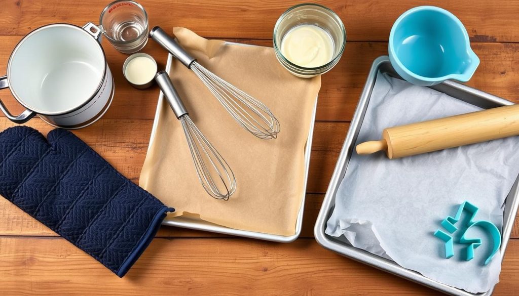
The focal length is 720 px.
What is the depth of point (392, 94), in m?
1.19
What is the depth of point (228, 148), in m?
1.18
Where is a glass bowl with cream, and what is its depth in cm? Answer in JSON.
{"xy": [308, 39], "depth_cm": 120.2}
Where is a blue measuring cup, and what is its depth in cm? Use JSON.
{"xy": [431, 46], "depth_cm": 120.7}
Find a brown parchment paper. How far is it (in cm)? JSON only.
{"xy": [233, 142], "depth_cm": 118.3}
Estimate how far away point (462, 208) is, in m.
1.13
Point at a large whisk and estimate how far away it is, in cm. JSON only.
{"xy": [225, 91], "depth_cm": 120.2}
